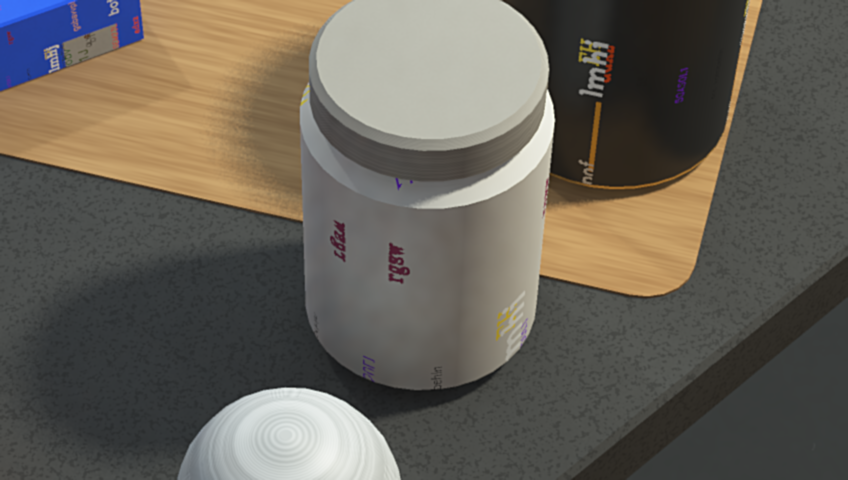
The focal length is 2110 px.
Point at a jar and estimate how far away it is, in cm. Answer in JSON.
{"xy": [424, 187], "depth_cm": 52.1}
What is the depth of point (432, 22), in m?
0.536
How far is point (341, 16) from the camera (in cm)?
53.7
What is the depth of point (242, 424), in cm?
51.1
